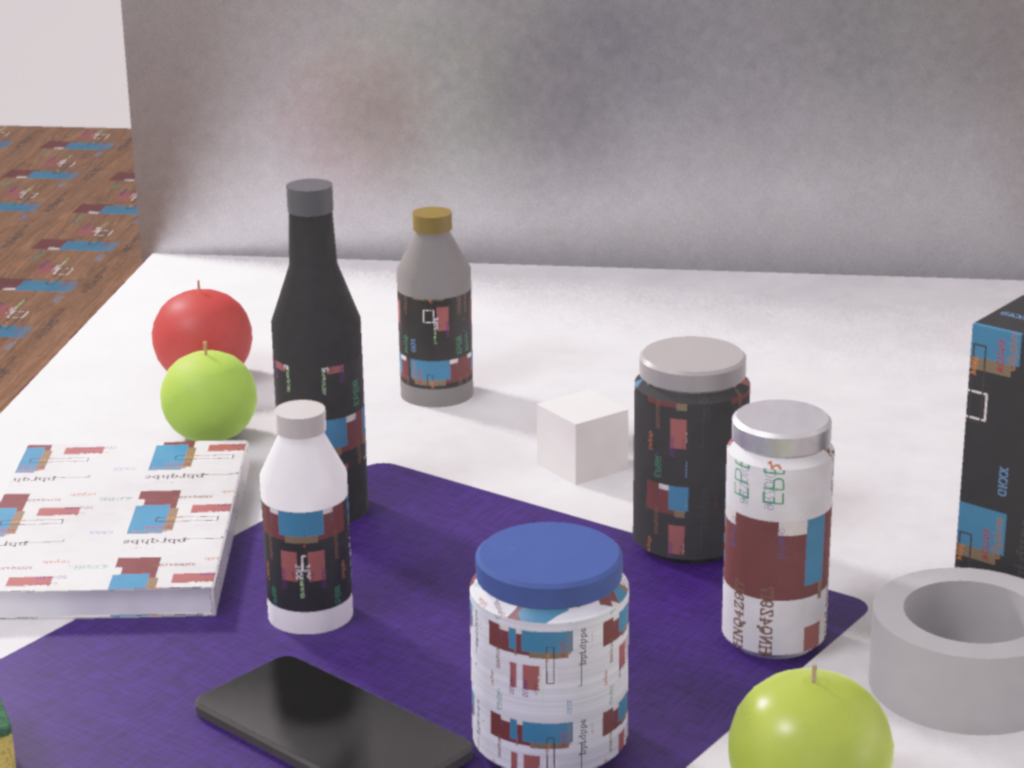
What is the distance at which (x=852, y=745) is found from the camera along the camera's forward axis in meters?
1.022

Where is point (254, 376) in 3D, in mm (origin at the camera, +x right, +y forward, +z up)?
(-207, 1663, 6)

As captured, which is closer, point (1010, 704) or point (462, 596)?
point (1010, 704)

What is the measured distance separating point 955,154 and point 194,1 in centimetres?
69.4

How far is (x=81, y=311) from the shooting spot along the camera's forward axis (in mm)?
4448

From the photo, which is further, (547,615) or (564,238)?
(564,238)

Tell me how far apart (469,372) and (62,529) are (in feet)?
1.233

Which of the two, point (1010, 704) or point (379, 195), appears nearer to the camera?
point (1010, 704)

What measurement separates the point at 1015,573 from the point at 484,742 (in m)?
0.344

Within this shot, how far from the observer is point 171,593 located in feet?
4.198

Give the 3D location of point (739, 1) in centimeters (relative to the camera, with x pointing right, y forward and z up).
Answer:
(19.8, 180.6, 33.3)

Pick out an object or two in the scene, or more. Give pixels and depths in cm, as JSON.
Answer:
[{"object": "jar", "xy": [778, 528], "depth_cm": 118.7}]

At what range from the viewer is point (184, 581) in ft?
4.212

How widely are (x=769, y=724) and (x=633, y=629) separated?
237 millimetres

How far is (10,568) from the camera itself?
1.303 m

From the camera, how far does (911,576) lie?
3.995 feet

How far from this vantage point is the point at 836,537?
1377 mm

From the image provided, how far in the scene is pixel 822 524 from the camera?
1.197 meters
